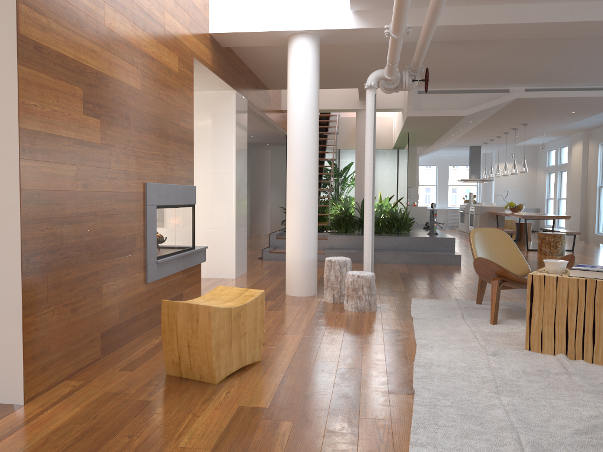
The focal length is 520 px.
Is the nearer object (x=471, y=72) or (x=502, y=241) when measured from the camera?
(x=502, y=241)

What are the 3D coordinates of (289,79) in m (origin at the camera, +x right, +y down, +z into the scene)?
(-0.12, -1.47, 5.25)

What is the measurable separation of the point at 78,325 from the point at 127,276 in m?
0.63

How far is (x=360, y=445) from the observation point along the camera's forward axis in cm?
211

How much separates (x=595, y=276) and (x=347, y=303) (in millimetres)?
2047

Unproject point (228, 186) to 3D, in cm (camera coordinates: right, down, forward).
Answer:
(-88, -48, 634)

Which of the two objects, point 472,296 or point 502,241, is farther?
point 472,296

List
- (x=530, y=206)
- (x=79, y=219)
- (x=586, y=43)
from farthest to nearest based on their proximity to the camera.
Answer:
(x=530, y=206) > (x=586, y=43) > (x=79, y=219)

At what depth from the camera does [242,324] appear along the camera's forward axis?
9.82 ft

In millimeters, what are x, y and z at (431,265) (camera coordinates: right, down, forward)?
(1954, 596, 7824)

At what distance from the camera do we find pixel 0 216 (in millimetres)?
2453

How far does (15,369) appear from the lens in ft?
8.15

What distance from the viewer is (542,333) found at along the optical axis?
3.35 m

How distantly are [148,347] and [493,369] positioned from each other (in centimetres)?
217

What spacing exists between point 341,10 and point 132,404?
13.2 ft

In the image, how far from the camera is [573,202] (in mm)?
13399

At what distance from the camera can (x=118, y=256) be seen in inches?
134

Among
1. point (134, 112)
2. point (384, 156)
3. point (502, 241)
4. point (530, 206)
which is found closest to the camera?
point (134, 112)

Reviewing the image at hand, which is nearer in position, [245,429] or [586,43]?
[245,429]

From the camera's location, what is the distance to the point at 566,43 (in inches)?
224

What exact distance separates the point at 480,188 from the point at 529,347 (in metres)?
15.0

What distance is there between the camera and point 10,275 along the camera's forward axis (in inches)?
97.0

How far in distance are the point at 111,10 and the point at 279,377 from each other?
96.6 inches
